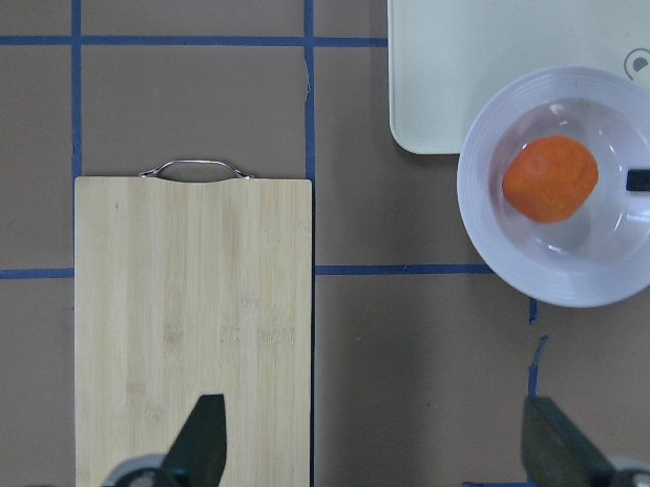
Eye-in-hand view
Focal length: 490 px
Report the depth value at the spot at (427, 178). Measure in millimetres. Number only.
513
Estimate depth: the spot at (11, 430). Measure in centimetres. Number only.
50.6
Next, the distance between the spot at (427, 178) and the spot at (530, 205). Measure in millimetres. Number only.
107
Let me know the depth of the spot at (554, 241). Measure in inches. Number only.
18.9
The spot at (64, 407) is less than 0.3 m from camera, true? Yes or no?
no
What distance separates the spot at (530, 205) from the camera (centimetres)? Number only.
45.4
